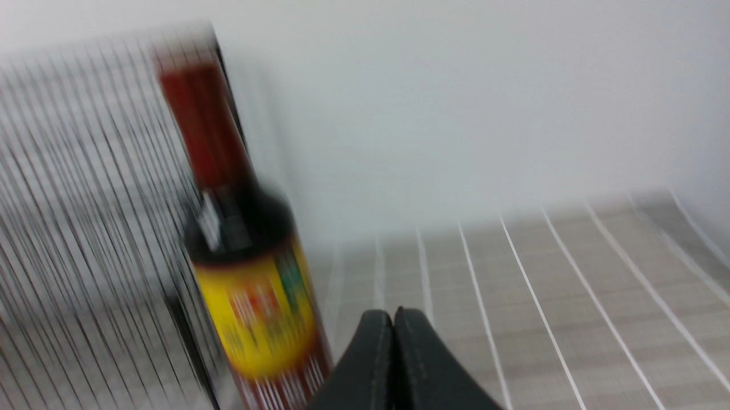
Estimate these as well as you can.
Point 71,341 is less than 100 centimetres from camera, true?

Yes

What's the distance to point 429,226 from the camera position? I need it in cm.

Point 429,226 appears at a camera distance of 56.1 centimetres.

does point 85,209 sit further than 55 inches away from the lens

No

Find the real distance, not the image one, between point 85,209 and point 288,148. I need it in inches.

As the crow flies, point 85,209 to point 288,148 is 9.5 inches.

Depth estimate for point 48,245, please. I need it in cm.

Measured from the camera, point 48,245 is 60.8 centimetres away.

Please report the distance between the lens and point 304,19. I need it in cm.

The range from the camera to point 304,19 is 51.7 centimetres.

